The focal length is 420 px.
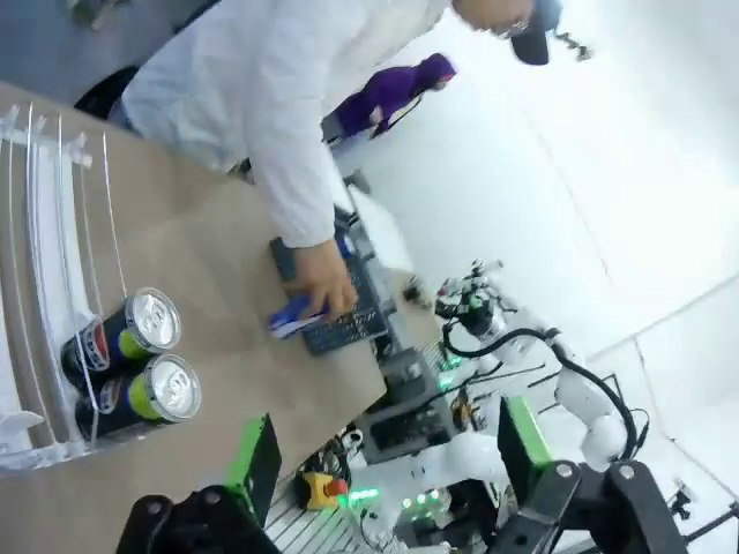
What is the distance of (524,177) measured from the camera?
170.00 inches

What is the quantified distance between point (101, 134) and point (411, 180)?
4.51m

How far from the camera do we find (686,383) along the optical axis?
3.50 meters

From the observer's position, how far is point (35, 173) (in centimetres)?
36.2

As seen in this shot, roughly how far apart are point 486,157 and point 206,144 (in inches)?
166.96

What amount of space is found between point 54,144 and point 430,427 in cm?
272.5

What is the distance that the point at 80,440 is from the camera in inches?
12.52

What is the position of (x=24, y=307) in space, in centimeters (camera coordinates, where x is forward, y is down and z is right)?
(31.3, 0.9, -35.4)

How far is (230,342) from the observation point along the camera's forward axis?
643mm

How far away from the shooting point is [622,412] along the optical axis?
2.729 ft

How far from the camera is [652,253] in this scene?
371.9 cm

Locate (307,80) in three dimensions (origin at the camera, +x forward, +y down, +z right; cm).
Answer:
(59.1, -34.5, -11.0)

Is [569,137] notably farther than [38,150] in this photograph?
Yes

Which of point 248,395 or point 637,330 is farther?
point 637,330

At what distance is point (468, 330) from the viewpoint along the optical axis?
1.07 metres

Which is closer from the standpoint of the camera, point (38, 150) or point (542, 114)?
point (38, 150)

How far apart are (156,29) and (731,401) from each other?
6477 mm

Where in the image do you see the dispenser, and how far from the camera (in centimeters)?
(46, 208), 37.0 centimeters
